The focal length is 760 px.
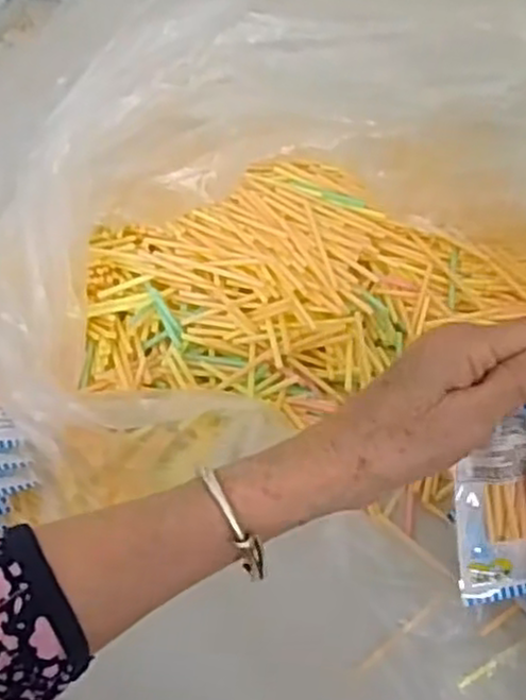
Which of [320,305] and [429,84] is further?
[320,305]

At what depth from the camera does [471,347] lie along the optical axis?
1.023 ft

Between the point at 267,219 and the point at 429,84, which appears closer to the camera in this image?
the point at 429,84

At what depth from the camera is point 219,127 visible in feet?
1.698

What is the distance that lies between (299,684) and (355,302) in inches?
9.05

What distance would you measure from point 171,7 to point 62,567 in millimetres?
304

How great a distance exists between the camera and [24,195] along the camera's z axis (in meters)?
0.471

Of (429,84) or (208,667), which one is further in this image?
(429,84)

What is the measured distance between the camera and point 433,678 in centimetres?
35.7

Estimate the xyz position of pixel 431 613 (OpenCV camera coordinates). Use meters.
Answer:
(0.091, 0.143, 0.386)

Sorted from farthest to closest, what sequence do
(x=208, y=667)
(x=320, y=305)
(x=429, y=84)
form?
(x=320, y=305)
(x=429, y=84)
(x=208, y=667)

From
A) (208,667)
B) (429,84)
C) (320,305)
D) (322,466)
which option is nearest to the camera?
(322,466)

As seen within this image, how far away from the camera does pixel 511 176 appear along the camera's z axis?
43.7 cm

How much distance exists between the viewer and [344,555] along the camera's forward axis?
39.2 centimetres

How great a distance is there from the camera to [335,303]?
1.567 ft

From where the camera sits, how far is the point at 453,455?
0.987ft

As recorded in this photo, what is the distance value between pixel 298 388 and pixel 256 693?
18.1cm

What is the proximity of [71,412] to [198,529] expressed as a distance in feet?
0.470

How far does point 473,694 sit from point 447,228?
0.989 feet

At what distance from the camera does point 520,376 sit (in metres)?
0.311

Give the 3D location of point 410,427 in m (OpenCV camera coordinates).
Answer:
(0.060, 0.032, 0.300)

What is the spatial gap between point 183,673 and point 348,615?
91mm

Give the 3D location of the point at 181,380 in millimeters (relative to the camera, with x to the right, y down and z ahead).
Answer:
(-46, 22, 471)
